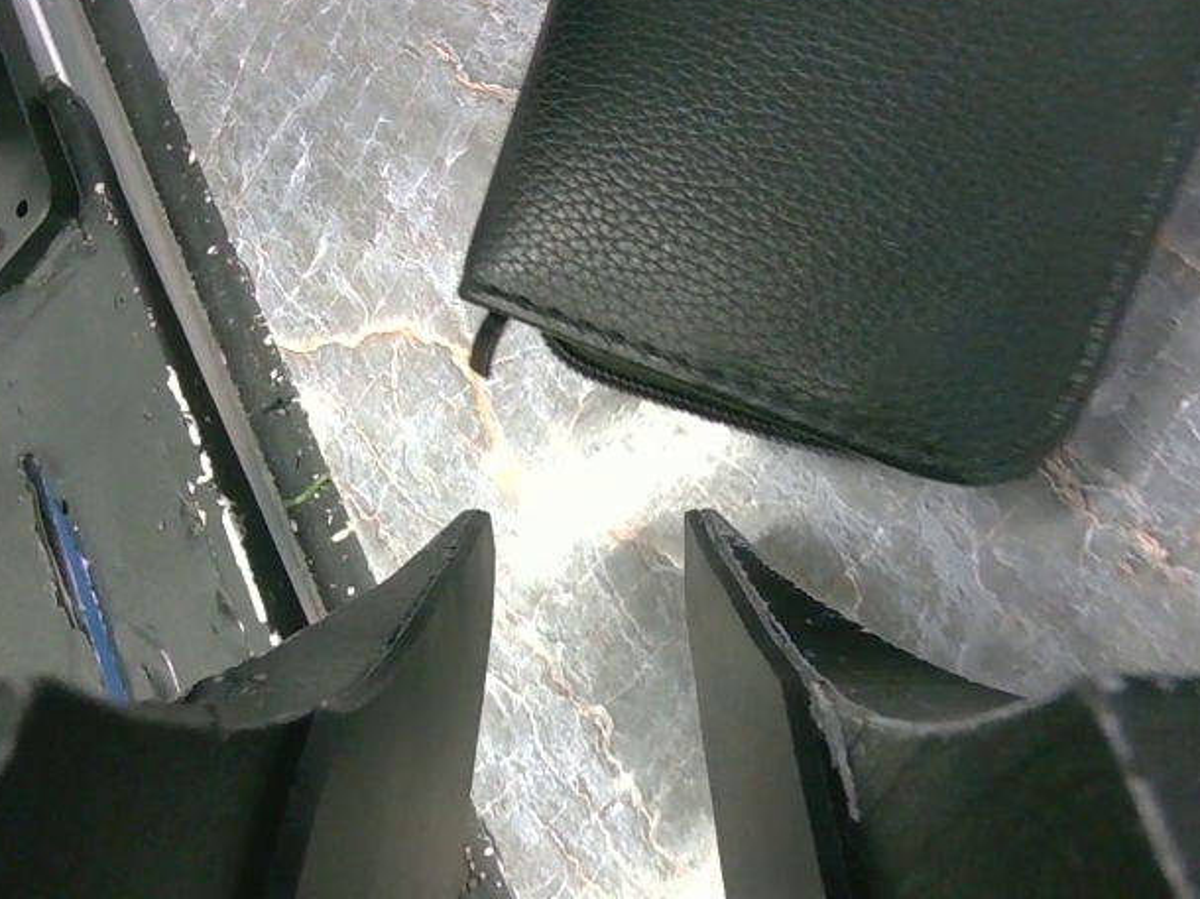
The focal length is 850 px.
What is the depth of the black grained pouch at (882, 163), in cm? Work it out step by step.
True span: about 10.0 cm
Edge pixels: (528, 79), (1156, 229)
Span in pixels = sqrt((1156 - 528)^2 + (229 - 79)^2) = 646 px
Depth = focal length * true span / span in pixels = 850 * 10.0 / 646 = 13.2 cm
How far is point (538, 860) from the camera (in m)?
0.18
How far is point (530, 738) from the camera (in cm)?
18.2
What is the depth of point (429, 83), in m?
0.21
